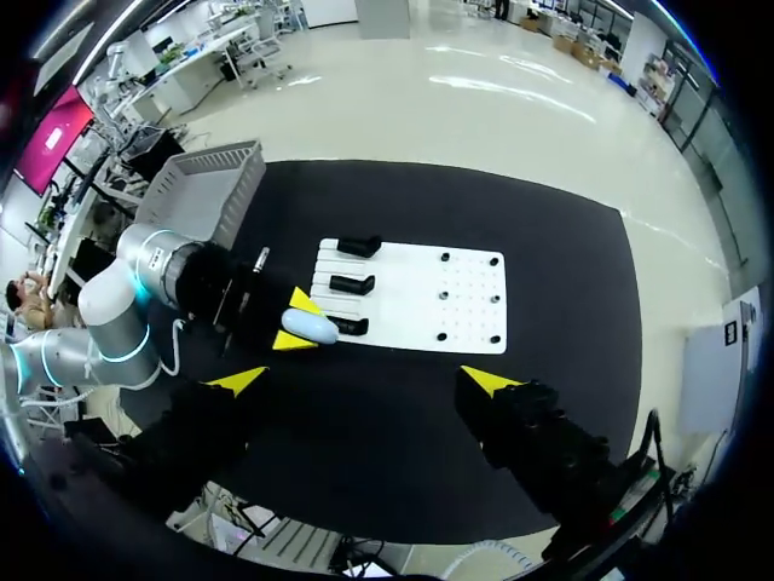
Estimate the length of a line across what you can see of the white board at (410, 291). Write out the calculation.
Actual size: about 15.5 cm
Edges: (406, 348), (414, 245)
Size in pixels = sqrt((414 - 406)^2 + (348 - 245)^2) = 103 px
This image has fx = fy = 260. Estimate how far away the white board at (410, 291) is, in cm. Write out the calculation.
Distance from the camera = focal length * actual size / size in pixels = 260 * 15.5 / 103 = 39.1 cm
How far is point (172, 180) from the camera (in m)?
0.499
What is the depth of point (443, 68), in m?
1.885
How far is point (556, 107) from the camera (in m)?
1.472
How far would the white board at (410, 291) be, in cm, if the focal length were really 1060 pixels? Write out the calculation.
Distance from the camera = focal length * actual size / size in pixels = 1060 * 15.5 / 103 = 159.5 cm
